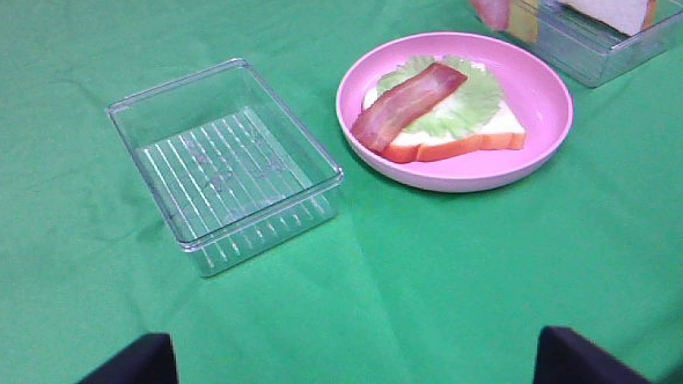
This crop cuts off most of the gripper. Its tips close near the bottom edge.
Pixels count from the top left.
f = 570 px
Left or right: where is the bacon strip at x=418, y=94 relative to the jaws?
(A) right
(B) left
(A) right
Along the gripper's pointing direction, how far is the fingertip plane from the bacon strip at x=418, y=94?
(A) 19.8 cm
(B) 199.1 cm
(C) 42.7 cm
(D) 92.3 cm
(C) 42.7 cm
